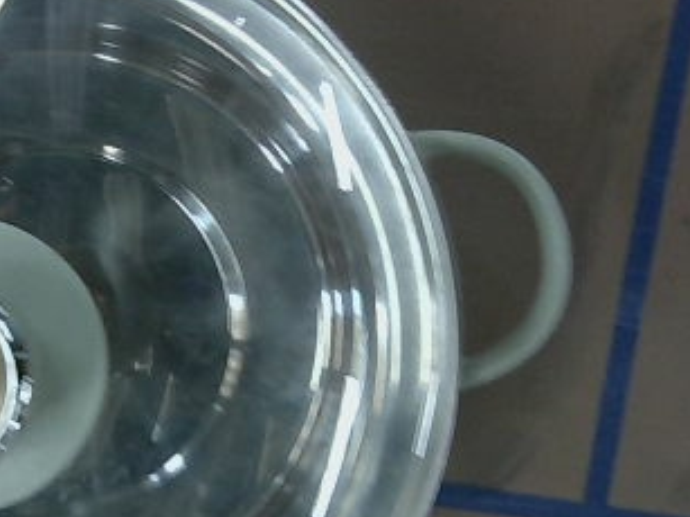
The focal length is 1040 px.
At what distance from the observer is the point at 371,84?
26.4 cm

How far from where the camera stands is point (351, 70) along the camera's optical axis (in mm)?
263

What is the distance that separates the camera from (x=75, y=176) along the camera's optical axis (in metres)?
0.306

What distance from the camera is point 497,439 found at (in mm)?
402

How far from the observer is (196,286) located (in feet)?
1.036

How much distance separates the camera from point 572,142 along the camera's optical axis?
0.402 meters

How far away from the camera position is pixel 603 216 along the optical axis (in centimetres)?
40.4

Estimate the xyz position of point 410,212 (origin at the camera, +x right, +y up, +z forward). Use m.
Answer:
(0.017, 0.012, 0.274)

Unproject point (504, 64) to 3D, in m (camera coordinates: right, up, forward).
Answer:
(0.059, 0.072, 0.400)

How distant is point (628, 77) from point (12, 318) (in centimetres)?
26.8

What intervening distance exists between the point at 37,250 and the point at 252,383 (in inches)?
3.97

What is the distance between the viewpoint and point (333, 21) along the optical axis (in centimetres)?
39.4

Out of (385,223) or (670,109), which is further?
(670,109)

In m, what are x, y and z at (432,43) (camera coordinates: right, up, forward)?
(0.032, 0.080, 0.397)

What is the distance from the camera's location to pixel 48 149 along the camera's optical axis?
0.300 metres

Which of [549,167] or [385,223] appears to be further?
[549,167]

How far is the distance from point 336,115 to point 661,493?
220 millimetres

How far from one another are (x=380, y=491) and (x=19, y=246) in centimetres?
12.2

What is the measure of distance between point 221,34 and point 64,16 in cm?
4.3
